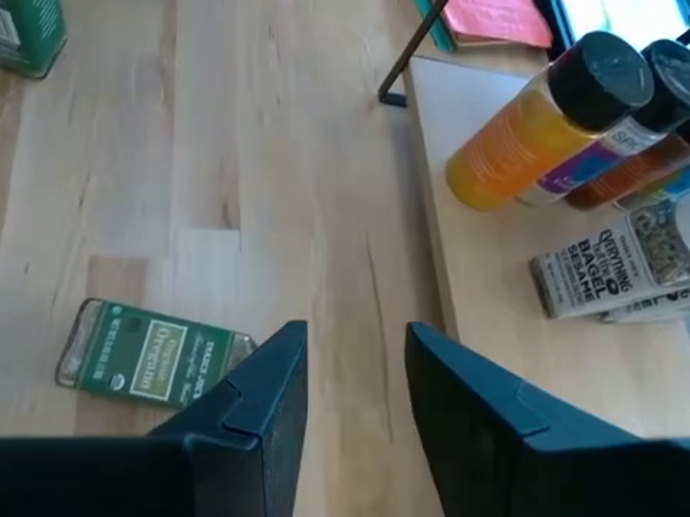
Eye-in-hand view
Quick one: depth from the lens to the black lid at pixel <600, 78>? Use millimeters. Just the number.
211

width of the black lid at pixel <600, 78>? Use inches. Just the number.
1.8

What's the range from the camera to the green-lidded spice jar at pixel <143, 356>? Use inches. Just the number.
8.4

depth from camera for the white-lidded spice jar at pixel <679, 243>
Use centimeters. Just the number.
21.9

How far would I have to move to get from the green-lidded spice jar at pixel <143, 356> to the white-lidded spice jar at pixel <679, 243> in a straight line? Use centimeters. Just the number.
25.6

